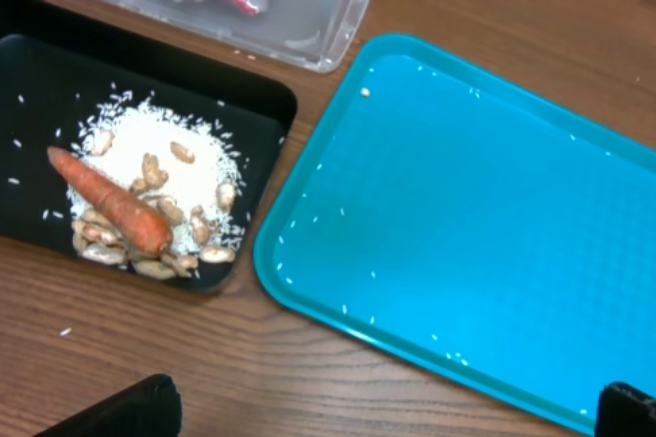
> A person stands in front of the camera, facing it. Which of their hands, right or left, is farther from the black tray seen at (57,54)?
Left
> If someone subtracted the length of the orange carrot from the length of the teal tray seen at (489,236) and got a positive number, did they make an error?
No
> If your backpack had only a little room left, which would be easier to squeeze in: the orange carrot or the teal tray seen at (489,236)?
The orange carrot
